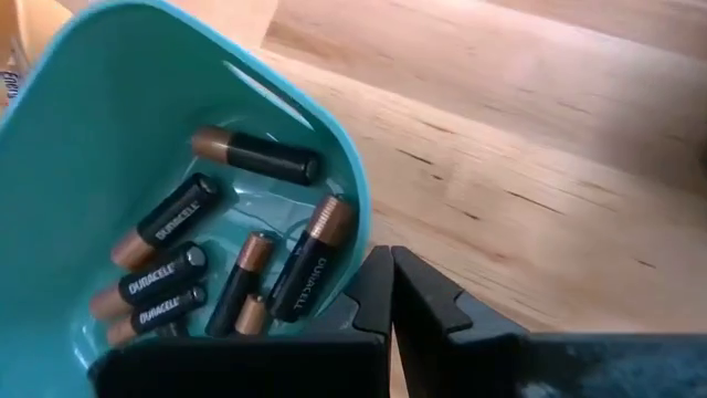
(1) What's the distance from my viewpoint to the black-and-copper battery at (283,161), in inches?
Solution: Estimated at 5.2 inches.
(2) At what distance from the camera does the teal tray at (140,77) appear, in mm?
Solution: Approximately 127 millimetres.
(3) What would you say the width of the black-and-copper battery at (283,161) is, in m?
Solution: Around 0.012 metres across.
